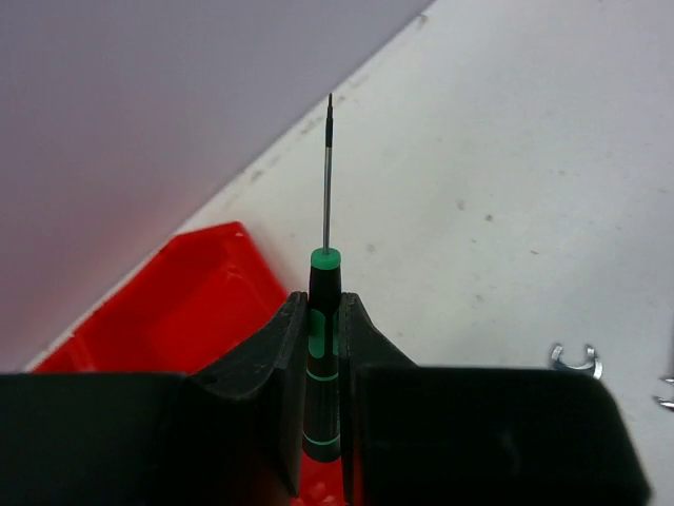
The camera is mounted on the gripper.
### Estimate the camera's range to the spot at pixel column 339, row 59. Give it in m. Number only.
0.393

### Along the viewing direction, how far away is the spot at pixel column 266, row 366 in m? Number only.
0.083

### camera to the spot at pixel column 610, row 429 distance pls
Give it in m. Number only.
0.031

